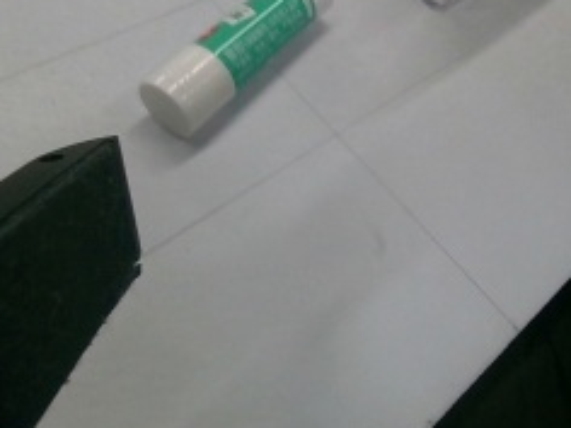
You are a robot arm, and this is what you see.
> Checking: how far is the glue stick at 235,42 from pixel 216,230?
about 7.3 centimeters
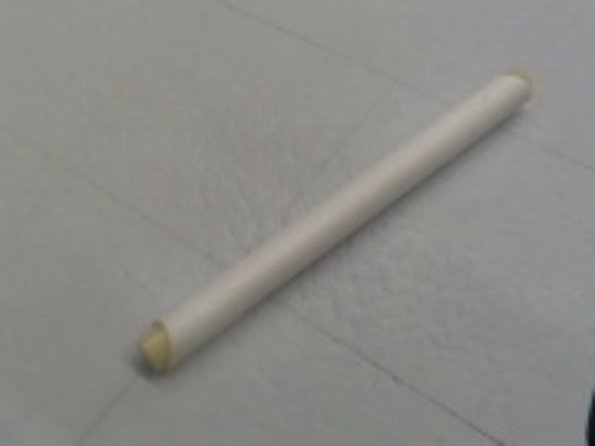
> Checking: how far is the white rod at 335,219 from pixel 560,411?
about 7.5 centimeters
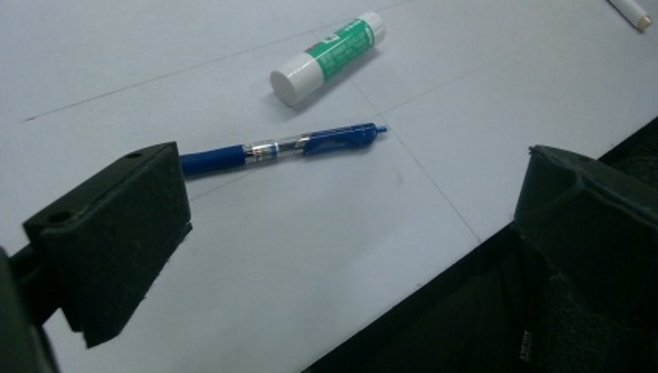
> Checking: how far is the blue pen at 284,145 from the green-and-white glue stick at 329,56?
about 6.9 centimeters
